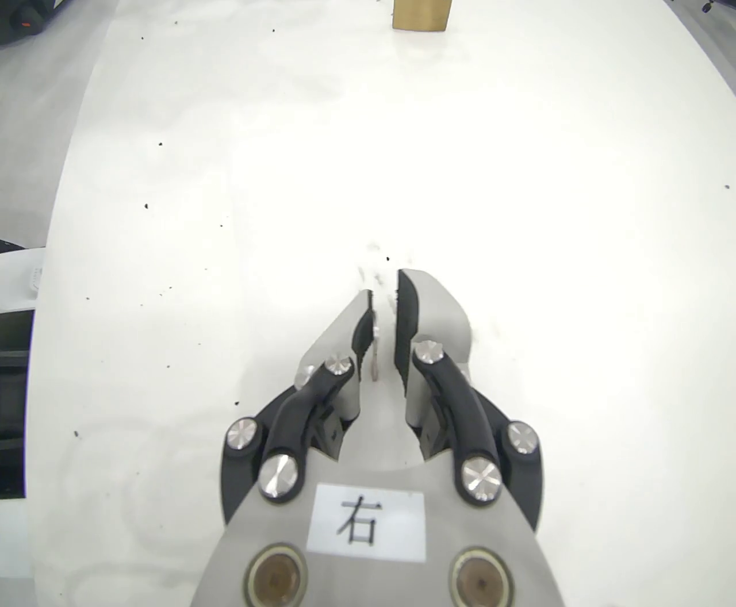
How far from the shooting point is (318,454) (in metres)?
0.061

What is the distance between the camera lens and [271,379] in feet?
0.442

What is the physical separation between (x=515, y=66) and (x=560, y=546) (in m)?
0.299

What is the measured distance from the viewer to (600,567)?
0.376 feet

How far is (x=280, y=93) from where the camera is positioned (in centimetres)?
18.8

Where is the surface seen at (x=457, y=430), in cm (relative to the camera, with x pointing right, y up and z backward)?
(1.9, -3.4, -6.5)

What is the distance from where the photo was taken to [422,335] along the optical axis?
0.315 ft

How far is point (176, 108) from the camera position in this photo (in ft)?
0.604

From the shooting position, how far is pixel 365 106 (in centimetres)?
18.5

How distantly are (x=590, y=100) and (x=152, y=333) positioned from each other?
326mm

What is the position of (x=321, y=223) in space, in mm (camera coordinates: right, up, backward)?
(-30, 37, -159)

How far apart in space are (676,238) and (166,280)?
0.308 meters

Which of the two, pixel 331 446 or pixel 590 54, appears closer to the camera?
pixel 331 446

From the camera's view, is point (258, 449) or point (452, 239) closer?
point (258, 449)

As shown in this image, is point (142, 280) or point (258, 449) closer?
point (258, 449)

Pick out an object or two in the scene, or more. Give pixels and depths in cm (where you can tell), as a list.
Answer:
- thin key (375, 344)
- lock (420, 14): 20.0 cm

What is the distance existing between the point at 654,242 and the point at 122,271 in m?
0.318

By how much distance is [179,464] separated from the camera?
123 mm
